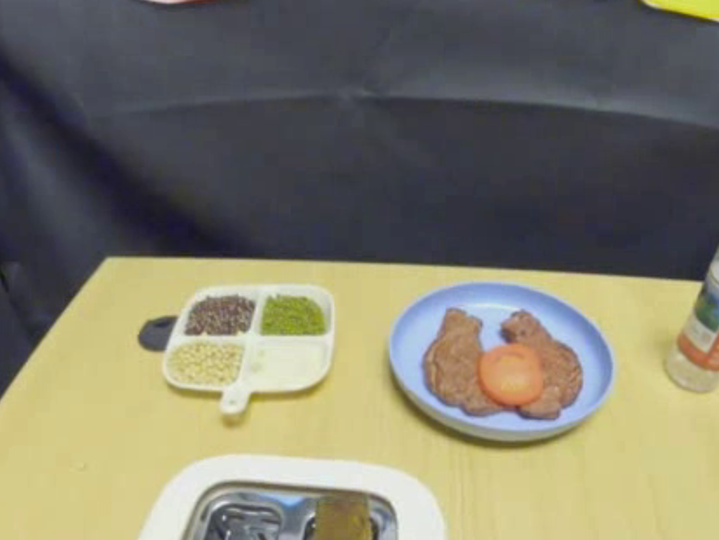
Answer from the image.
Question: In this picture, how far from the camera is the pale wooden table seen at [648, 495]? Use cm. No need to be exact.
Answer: 37 centimeters.

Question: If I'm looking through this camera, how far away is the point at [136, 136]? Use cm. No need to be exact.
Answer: Looks like 67 centimeters.

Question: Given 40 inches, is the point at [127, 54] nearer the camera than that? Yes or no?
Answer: yes

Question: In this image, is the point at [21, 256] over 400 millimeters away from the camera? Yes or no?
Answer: yes

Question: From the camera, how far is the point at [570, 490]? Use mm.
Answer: It's roughly 383 millimeters from the lens.

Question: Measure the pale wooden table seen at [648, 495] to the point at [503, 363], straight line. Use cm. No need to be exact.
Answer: 19 centimeters

